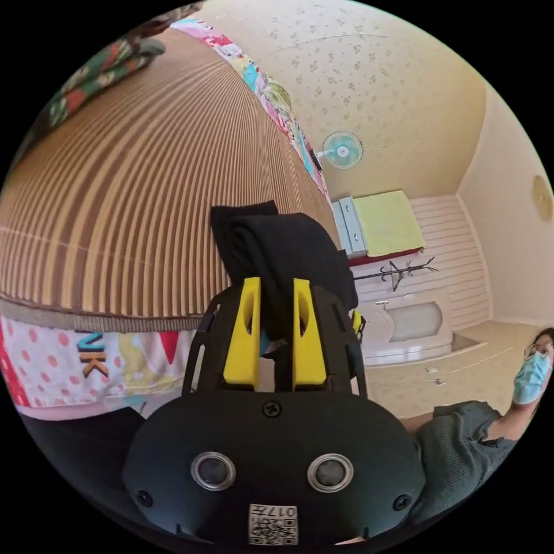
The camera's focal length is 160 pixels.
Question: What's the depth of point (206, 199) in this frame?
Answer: 165 mm.

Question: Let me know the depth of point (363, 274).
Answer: 2273 mm.

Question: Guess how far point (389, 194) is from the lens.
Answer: 1821 mm.

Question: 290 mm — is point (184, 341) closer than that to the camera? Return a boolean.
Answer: True

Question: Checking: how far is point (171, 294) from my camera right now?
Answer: 123 mm.

